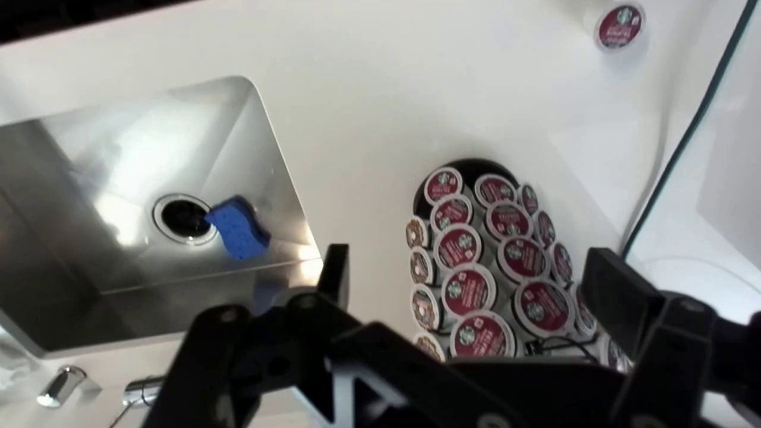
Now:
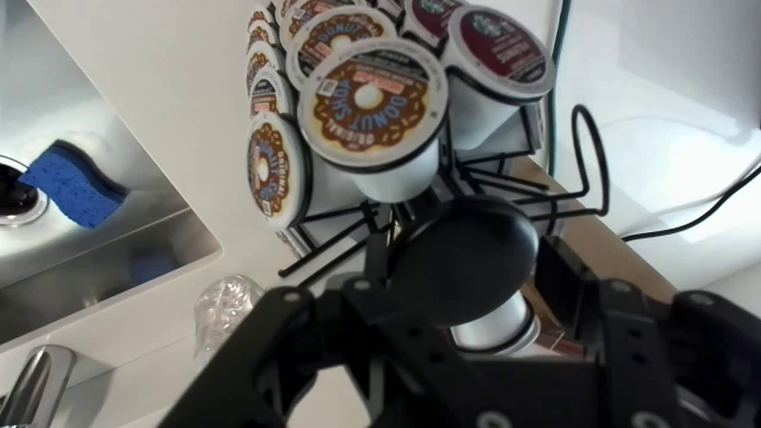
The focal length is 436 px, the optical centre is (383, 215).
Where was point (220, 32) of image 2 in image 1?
[390, 181]
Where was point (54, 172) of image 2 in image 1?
[229, 218]
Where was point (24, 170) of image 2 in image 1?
[207, 210]
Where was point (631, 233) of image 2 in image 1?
hidden
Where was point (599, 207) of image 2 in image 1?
hidden
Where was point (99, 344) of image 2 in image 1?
hidden
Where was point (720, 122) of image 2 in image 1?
out of view
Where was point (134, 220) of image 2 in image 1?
[269, 258]
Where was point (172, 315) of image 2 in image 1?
hidden
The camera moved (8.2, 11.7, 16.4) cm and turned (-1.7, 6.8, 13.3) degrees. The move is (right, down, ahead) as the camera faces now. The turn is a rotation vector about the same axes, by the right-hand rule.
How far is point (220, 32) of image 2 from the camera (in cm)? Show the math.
Same point in image 1: (390, 181)
Lens distortion: small
Without the rotation = (390, 181) rotated by (1.7, -6.8, -13.3) degrees = (329, 173)
Shift in y = 173 - 32 = 141 px
Pixels from centre = 173 - 215 = -42 px
Depth = (focal length * move down - pixels from centre * move ahead) / shift = (436 * 11.7 - (-42) * 16.4) / 141 = (5101.2 - (-688.8)) / 141 = 5790 / 141 = 41.1 cm
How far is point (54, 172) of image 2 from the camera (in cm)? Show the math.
Same point in image 1: (229, 218)
Lens distortion: small
Without the rotation = (229, 218) rotated by (1.7, -6.8, -13.3) degrees = (172, 248)
Shift in x = 172 - 54 = 118 px
Pixels from centre = 172 - 383 = -211 px
Depth = (focal length * move right - pixels from centre * move ahead) / shift = (436 * 8.2 - (-211) * 16.4) / 118 = (3575.2 - (-3460.4)) / 118 = 7035.6 / 118 = 59.6 cm
